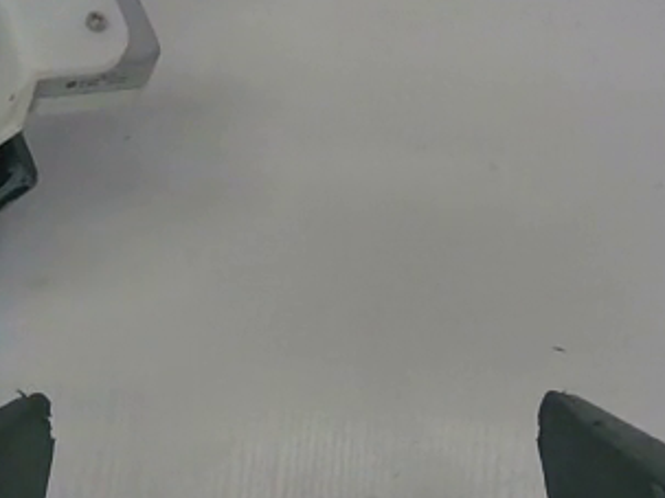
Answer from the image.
the surface at x=290, y=227 depth: 37 centimeters
camera depth of the surface at x=472, y=453: 34 centimeters
distance camera to the surface at x=95, y=145: 39 centimeters
est. distance the surface at x=567, y=481 to the surface at x=602, y=64: 29 centimeters
estimated depth of the surface at x=218, y=297: 36 centimeters
greater camera distance (the surface at x=477, y=191, the surface at x=567, y=481): the surface at x=477, y=191
